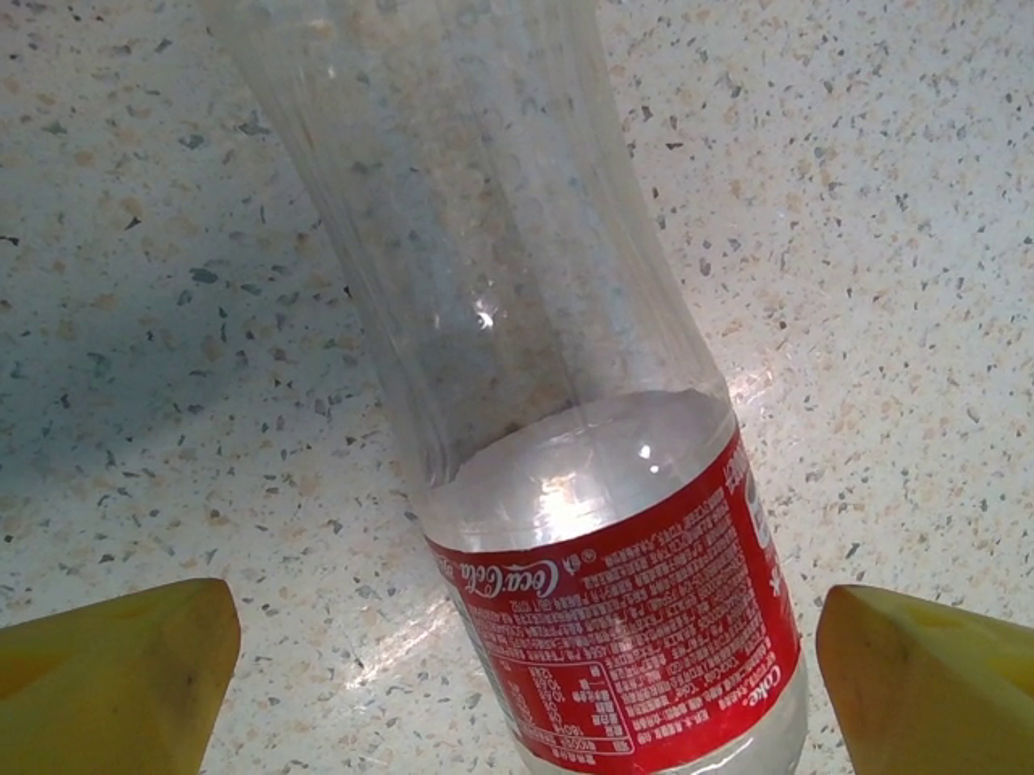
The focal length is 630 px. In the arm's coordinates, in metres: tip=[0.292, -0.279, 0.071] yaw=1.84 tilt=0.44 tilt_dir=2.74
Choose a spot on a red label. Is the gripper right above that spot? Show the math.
Red label: at (637, 641)
Where the gripper would land: (518, 605)
Error right in the image ≈ 0.017 m
Error up in the image ≈ -0.005 m
Image right, in the arm's axes = (cos(yaw), sin(yaw)) = (cos(1.84), sin(1.84)) = (-0.266, 0.964)
Image up, in the arm's axes = (-sin(yaw), cos(yaw)) = (-0.964, -0.266)
Move = error right · image right + error up · image up = 0.017 · (-0.266, 0.964) + (-0.005) · (-0.964, -0.266) = (0.000, 0.018) m
Goal = tip + move = (0.292, -0.279) + (0.000, 0.018) = (0.292, -0.261) m
Length of the move = √(0.000² + 0.018²) = 0.018 m
Lined up (within 0.02 m)? 0.018 < 0.02, so yes
